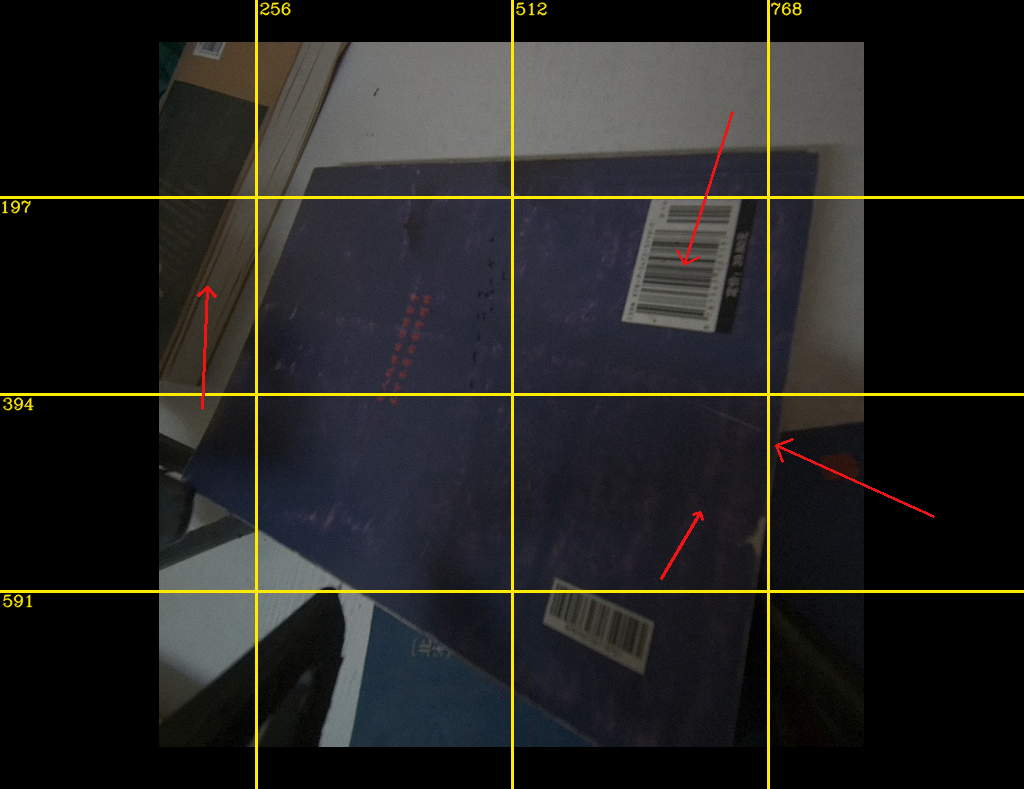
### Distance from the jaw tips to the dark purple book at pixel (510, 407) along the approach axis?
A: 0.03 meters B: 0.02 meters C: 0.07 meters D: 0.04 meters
D: 0.04 meters

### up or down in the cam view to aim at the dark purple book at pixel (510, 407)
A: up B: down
A: up

